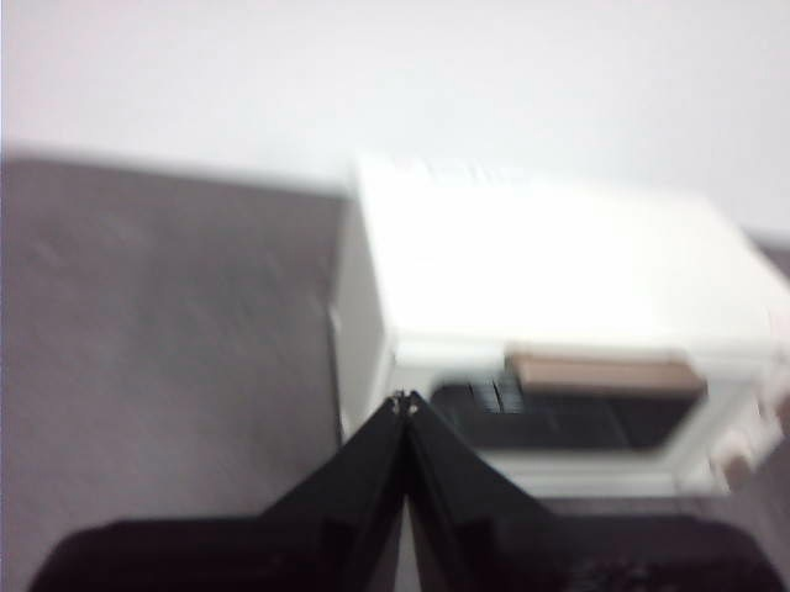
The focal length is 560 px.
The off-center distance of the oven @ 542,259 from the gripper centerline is 10 cm right.
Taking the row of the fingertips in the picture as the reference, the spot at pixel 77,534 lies below it.
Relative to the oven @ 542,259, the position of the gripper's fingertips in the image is lower.
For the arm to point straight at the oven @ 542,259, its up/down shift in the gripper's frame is 5 cm down.
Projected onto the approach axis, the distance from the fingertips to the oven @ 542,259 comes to 30 cm.
